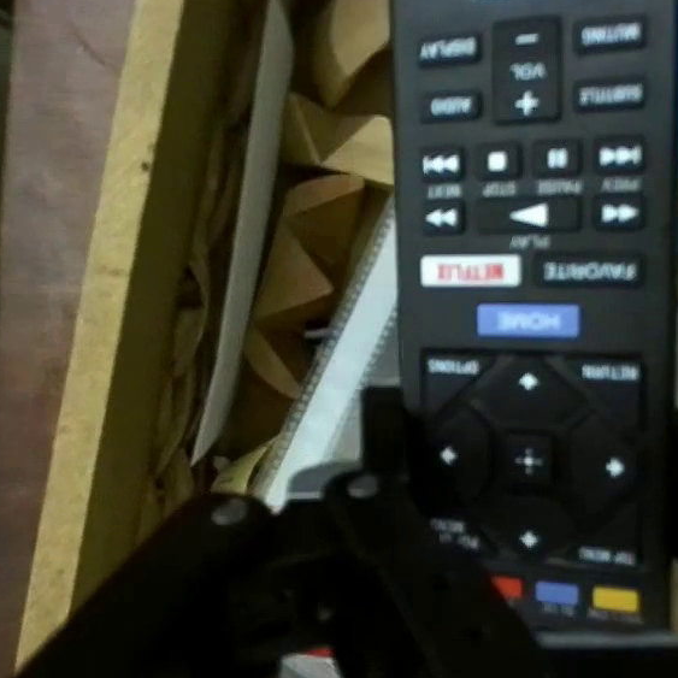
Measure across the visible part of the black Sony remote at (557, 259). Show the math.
Actual size ≈ 4.4 cm
Opposite edges: (399, 259), (672, 259)
Size in pixels = 672 - 399 = 273 px
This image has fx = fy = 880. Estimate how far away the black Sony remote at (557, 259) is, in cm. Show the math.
Distance = focal length × actual size / size in pixels = 880 × 4.4 / 273 = 14.2 cm
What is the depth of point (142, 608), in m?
0.099
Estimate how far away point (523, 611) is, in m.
0.151
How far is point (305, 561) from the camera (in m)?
0.117
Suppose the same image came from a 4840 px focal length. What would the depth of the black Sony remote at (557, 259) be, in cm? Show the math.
Distance = focal length × actual size / size in pixels = 4840 × 4.4 / 273 = 78.0 cm
